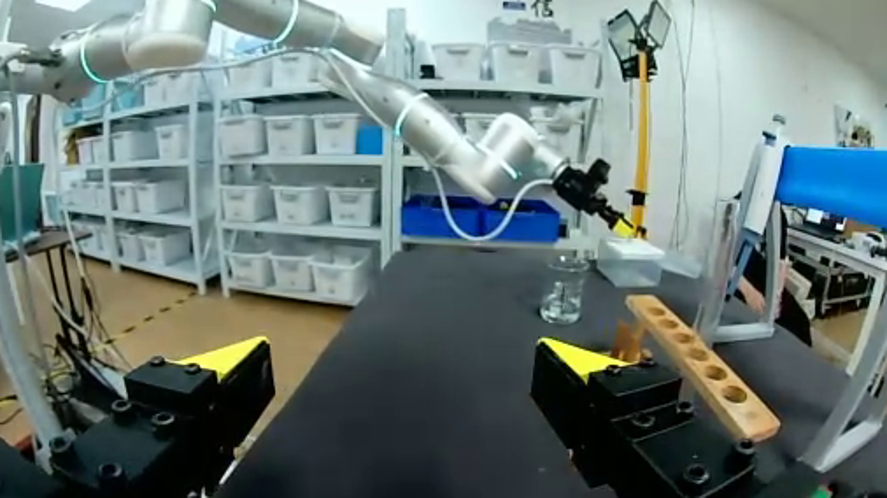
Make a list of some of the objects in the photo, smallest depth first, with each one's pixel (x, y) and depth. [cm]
1. clear glass beaker: [561, 300]; 46.0 cm
2. blue plastic bin: [532, 221]; 183.8 cm
3. white storage bin: [510, 64]; 184.6 cm
4. white storage bin: [453, 62]; 193.9 cm
5. blue plastic bin: [421, 216]; 195.3 cm
6. blue plastic bin: [368, 139]; 204.3 cm
7. white storage bin: [239, 135]; 206.1 cm
8. white storage bin: [288, 71]; 207.2 cm
9. white storage bin: [335, 134]; 207.8 cm
10. white storage bin: [342, 276]; 210.4 cm
11. white storage bin: [288, 135]; 210.6 cm
12. white storage bin: [347, 206]; 212.0 cm
13. white storage bin: [293, 204]; 213.2 cm
14. white storage bin: [291, 267]; 216.3 cm
15. white storage bin: [248, 202]; 216.8 cm
16. white storage bin: [248, 267]; 222.7 cm
17. white storage bin: [127, 144]; 234.3 cm
18. white storage bin: [156, 197]; 240.1 cm
19. white storage bin: [125, 193]; 242.5 cm
20. white storage bin: [162, 248]; 242.6 cm

